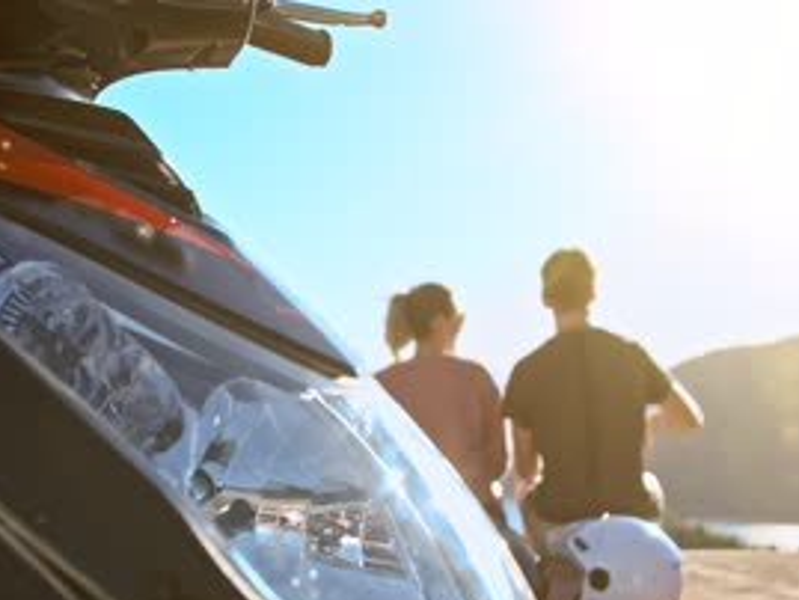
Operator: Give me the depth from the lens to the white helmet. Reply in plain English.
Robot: Depth: 4.02 metres.
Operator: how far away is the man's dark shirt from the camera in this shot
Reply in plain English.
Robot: About 4.46 metres from the camera.
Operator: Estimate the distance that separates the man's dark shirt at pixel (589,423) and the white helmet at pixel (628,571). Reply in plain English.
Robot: Around 0.53 metres.
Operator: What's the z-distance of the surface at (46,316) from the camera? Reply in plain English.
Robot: I'd estimate 1.98 metres.
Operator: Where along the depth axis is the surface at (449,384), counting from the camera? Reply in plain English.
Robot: About 4.55 metres from the camera.
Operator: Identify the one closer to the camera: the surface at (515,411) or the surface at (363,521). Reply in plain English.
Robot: That's the surface at (363,521).
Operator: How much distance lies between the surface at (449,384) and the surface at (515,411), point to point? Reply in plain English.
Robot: About 0.18 metres, straight-line.
